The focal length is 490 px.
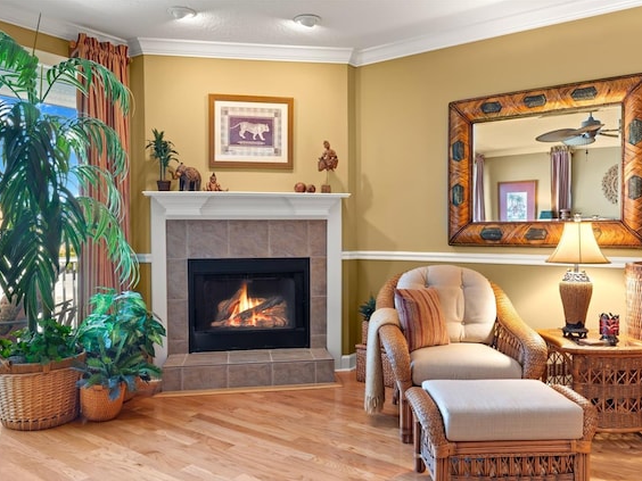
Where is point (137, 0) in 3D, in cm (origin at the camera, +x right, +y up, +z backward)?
(-119, 155, -319)

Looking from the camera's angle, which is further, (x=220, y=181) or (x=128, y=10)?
(x=220, y=181)

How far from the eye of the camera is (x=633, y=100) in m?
3.03

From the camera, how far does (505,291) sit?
3559 mm

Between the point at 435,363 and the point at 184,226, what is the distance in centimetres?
222

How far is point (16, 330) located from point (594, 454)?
373cm

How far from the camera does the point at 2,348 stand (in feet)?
9.74

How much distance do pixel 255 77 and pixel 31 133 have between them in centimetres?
178

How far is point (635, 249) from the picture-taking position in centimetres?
306

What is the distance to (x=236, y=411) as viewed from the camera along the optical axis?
3178mm

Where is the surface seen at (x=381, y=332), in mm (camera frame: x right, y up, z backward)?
(352, -532, -2816)

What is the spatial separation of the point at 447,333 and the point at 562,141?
1.54 metres

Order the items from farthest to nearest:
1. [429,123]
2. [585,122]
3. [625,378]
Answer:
[429,123] > [585,122] > [625,378]

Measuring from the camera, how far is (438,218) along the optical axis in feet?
12.6

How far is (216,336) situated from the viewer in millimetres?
3924

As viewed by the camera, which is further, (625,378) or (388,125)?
(388,125)

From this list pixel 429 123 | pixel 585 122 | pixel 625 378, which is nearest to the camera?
pixel 625 378

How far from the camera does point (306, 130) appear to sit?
401 cm

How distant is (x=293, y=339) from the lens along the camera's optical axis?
403 centimetres

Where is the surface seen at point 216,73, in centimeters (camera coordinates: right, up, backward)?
(-83, 133, -391)

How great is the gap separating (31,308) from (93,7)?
1.99 m

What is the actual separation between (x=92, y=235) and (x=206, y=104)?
1.45m
